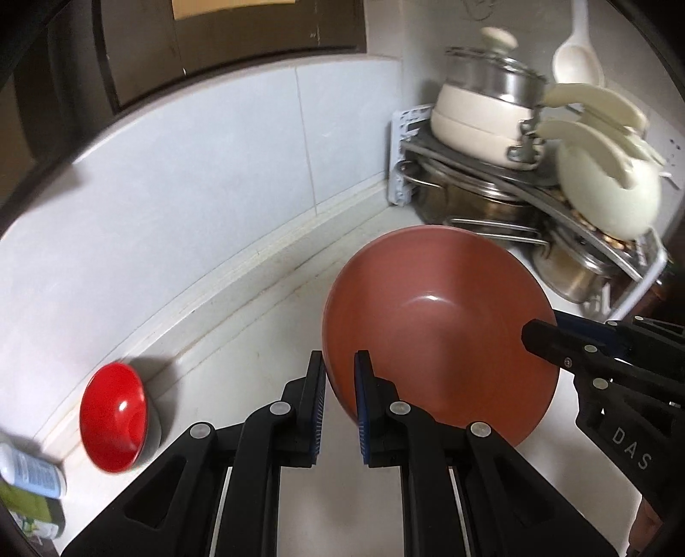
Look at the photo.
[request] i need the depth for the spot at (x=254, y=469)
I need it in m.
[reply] roughly 0.051 m
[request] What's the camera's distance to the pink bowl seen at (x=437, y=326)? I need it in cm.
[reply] roughly 16.2 cm
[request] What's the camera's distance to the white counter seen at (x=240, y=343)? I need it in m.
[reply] roughly 0.281 m
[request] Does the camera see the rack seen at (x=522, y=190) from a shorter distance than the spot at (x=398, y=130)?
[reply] yes
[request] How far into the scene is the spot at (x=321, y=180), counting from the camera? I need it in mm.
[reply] roughly 310 mm
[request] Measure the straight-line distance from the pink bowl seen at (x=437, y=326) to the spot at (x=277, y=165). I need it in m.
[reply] roughly 0.223 m
